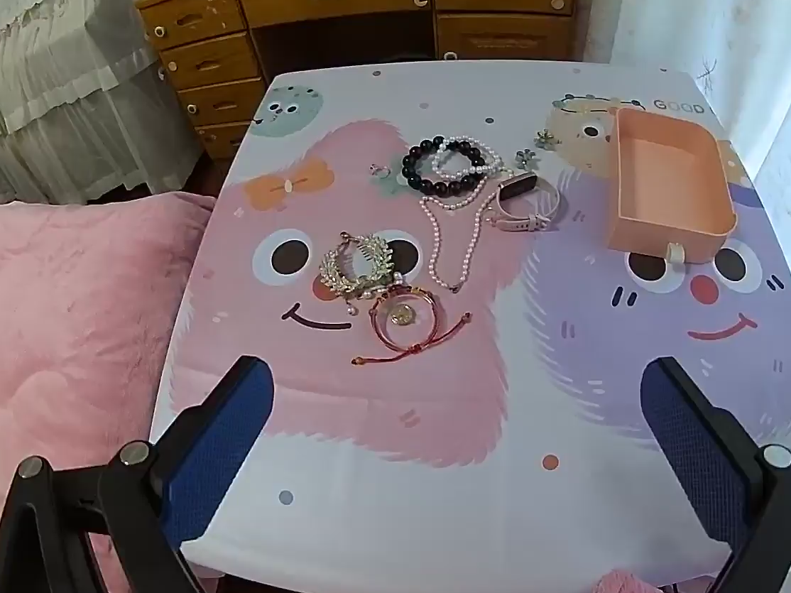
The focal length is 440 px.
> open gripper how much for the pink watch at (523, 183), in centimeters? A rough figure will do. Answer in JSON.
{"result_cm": 6}
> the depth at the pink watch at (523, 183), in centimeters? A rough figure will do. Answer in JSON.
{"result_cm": 45}
